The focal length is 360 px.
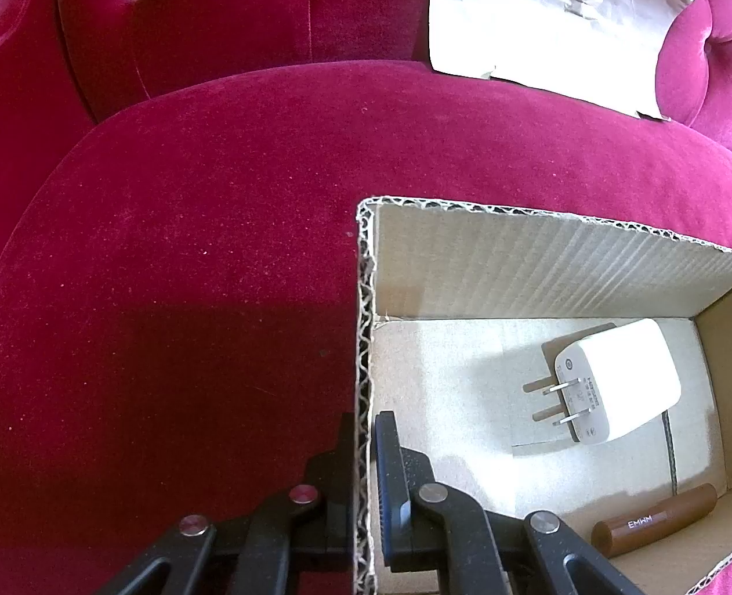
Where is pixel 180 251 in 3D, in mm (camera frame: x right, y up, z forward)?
(-104, 28, 182)

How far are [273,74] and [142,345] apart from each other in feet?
0.868

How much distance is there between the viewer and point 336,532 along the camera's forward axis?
0.064 meters

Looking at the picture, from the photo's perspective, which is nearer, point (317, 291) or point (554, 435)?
point (554, 435)

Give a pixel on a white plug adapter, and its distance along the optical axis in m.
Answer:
(617,380), 0.119 m

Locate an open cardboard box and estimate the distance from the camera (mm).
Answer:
(365, 302), 101 mm

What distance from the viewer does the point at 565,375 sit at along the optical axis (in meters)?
0.139

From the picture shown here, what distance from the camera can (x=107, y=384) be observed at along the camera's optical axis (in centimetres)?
14.4

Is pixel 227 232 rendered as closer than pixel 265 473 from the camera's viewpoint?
No

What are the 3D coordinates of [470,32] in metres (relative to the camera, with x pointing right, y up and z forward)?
(0.096, 0.250, 0.257)

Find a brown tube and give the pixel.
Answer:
(655, 519)

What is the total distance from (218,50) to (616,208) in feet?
1.229

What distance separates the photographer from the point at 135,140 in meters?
0.251

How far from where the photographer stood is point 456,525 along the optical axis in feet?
0.200

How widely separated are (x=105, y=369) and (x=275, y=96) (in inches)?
9.32

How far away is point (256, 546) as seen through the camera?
0.185 feet

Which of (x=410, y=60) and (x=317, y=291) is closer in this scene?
(x=317, y=291)

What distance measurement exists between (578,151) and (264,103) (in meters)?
0.252

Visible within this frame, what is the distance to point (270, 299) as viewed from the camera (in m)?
0.165

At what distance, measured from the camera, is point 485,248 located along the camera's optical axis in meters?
0.119
